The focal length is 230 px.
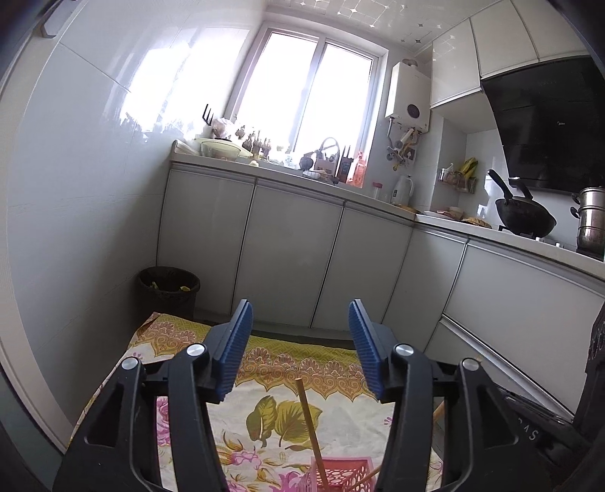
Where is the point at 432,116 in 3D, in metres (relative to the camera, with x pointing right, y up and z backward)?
(0.999, 1.005, -1.377)

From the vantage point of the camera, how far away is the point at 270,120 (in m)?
1.532

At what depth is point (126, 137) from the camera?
47.5 cm

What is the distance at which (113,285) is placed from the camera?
0.573m

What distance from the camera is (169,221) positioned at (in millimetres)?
925

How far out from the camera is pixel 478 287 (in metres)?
0.657

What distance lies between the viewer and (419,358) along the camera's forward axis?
2.89 inches

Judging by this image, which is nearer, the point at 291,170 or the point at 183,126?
the point at 183,126

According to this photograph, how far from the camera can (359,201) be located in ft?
3.439

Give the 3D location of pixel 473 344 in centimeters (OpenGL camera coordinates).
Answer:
(60.4, -34.1, -60.6)

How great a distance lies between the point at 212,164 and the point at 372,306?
41.71 inches

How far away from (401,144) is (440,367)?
1.785 m

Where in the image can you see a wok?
(525,217)

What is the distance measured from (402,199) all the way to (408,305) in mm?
825

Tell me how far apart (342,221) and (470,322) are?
2.320 feet

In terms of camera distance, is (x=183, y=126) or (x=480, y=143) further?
(x=480, y=143)

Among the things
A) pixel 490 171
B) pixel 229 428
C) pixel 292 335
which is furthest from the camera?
pixel 292 335

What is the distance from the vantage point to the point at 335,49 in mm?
1468

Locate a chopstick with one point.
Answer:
(308, 415)
